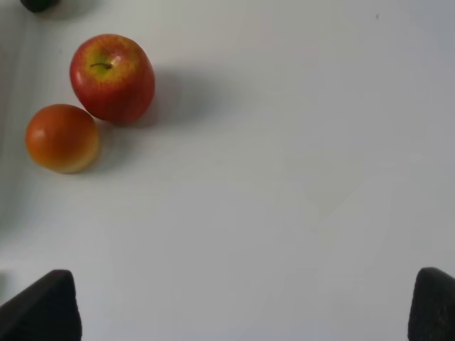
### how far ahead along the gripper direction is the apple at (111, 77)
30.6 cm

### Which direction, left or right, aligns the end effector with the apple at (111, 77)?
Left

